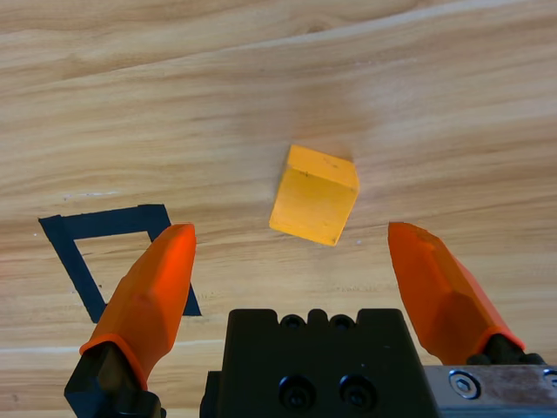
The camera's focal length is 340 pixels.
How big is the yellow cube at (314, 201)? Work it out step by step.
Physical size ≈ 5.2 cm
Endpoints: (304, 238), (328, 155)
Size in the image = √((328 − 304)² + (238 − 155)²) = 86 px
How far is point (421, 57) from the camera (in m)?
0.181
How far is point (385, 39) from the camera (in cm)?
17.9
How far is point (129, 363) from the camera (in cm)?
8.7
